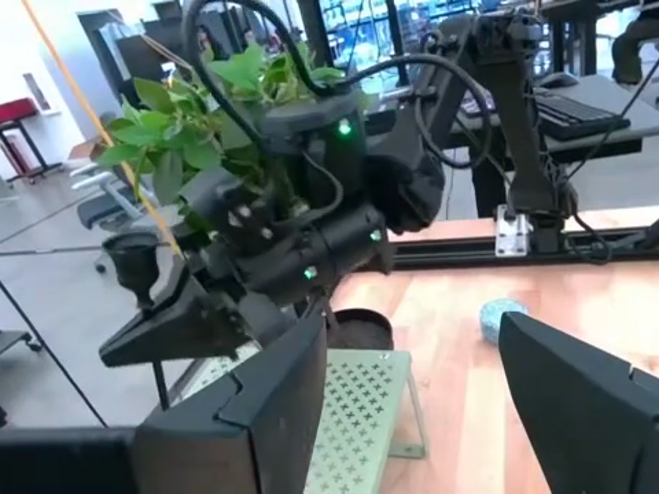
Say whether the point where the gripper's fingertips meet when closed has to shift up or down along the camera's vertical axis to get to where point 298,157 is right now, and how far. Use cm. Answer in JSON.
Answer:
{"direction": "up", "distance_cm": 8.1}

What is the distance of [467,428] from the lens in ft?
1.58

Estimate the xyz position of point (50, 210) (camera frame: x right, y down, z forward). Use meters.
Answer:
(-2.946, -0.385, 4.964)

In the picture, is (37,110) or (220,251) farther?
(37,110)

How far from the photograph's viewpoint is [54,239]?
4.26 metres

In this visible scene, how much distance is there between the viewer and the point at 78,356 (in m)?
2.51

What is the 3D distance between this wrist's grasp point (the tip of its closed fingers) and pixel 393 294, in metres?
0.65

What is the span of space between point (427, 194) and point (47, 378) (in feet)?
8.72

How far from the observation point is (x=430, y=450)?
473 millimetres

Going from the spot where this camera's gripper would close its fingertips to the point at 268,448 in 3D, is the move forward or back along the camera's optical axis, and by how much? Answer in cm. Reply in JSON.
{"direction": "back", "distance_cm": 4.2}

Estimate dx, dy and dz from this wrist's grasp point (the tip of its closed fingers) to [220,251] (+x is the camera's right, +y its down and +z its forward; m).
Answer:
(-0.094, -0.017, 0.207)

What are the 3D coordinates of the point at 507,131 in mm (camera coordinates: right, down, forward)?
(238, -155, 575)

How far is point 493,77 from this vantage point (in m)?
0.51

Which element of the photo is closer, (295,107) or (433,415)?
(295,107)

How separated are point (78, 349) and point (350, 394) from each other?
263.3cm

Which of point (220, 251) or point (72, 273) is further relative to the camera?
point (72, 273)

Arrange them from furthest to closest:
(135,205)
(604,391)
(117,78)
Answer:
(117,78) → (135,205) → (604,391)

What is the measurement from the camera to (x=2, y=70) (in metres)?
5.15

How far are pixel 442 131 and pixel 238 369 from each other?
36.6 centimetres

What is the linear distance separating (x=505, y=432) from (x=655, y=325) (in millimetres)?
256

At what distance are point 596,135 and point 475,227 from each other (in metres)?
0.40

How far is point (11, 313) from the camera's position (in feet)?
10.22

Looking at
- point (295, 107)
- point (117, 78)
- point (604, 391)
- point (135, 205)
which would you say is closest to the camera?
point (604, 391)

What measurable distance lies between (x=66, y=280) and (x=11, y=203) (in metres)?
2.72

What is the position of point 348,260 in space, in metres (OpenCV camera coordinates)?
(0.015, 0.010, 0.330)

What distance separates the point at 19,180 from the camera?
5716 mm

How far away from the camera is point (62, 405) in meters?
2.17
